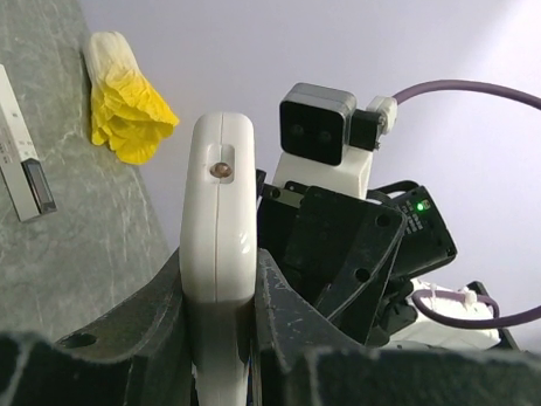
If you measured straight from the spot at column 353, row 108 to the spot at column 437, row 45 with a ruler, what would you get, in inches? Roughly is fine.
About 24 inches.
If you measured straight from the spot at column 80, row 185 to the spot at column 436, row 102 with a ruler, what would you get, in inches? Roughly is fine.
About 24 inches.
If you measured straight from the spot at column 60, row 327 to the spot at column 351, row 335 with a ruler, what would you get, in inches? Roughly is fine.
About 12 inches.
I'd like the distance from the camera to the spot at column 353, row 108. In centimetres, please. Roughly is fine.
About 27 centimetres.
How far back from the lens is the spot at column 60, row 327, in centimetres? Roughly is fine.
About 42 centimetres.
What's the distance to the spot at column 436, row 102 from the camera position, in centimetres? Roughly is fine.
About 82 centimetres.
